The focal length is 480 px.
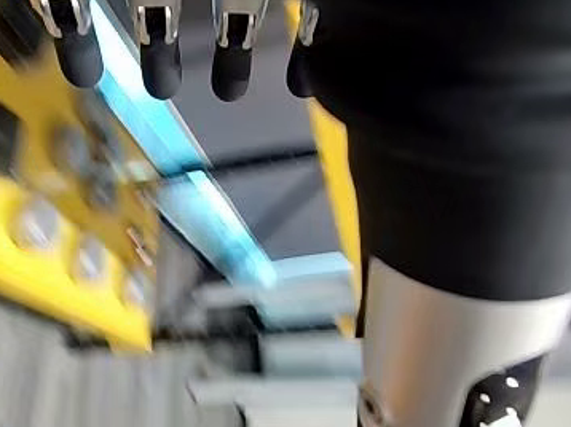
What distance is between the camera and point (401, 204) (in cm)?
6.1

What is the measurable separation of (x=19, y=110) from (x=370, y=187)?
69.1 cm

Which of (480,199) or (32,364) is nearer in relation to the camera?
(480,199)

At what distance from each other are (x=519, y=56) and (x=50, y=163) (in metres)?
0.741

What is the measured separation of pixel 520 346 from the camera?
6.6cm

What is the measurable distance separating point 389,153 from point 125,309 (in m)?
0.863

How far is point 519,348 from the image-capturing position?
0.217 ft

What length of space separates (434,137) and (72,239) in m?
0.751

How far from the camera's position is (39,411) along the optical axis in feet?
2.894

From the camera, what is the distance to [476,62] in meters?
0.051

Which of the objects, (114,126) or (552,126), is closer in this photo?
(552,126)

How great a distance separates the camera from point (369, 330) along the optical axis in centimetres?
8.0

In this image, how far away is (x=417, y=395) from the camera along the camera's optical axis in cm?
7.5

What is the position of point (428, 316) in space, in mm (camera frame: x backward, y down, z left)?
(-67, 14, -18)

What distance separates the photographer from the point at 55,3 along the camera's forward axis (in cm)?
12.9

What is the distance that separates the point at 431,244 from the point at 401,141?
0.045 feet

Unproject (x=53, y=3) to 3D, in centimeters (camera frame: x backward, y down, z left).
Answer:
(-12.9, -5.9, 6.5)

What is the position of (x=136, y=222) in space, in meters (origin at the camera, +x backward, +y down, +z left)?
(-0.934, 0.018, 0.299)

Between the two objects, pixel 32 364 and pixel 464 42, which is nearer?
pixel 464 42

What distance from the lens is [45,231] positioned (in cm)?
64.7

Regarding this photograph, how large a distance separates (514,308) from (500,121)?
2.4 centimetres
